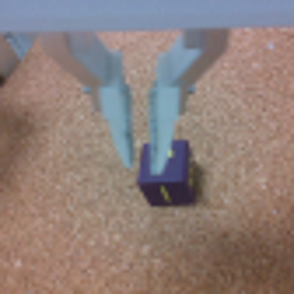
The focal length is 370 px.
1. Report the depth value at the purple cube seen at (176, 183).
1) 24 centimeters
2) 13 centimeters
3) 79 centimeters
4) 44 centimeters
1)
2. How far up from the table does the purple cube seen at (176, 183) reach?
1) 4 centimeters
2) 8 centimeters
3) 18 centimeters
1)
